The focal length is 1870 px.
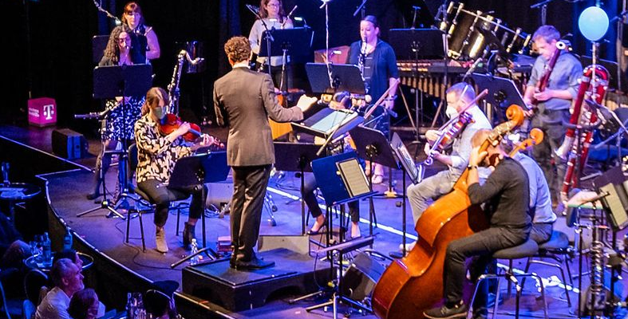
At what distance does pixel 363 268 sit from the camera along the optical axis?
49.7 ft

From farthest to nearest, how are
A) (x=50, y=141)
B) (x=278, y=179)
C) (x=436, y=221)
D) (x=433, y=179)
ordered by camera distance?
1. (x=50, y=141)
2. (x=278, y=179)
3. (x=433, y=179)
4. (x=436, y=221)

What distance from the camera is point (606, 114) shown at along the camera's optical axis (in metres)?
17.9

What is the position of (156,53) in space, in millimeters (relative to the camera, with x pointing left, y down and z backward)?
(2034, -1368, -24252)

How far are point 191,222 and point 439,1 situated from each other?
11.1 m

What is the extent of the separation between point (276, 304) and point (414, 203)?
184cm

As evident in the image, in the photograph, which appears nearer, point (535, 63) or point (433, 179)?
point (433, 179)

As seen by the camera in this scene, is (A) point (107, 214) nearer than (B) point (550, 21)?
Yes

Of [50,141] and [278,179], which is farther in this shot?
[50,141]

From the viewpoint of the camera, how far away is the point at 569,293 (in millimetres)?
15352

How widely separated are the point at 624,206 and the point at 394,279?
1780 millimetres

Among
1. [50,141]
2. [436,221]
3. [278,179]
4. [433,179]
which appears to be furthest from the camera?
[50,141]

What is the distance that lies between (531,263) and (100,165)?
23.7 feet

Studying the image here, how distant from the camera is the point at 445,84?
25.1 metres

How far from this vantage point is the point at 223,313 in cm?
1506

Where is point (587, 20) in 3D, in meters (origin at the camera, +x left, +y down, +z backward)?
(-3.09, -1.57, -21.15)

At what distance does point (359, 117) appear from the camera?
16.3 metres

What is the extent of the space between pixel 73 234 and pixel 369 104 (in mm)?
3667

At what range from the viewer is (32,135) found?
95.1 ft

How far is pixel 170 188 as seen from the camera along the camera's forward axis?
58.7 feet

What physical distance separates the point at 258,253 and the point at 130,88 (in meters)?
4.43

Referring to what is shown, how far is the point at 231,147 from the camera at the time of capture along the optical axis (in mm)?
14974

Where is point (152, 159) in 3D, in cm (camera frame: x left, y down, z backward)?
(154, 0, -1795)
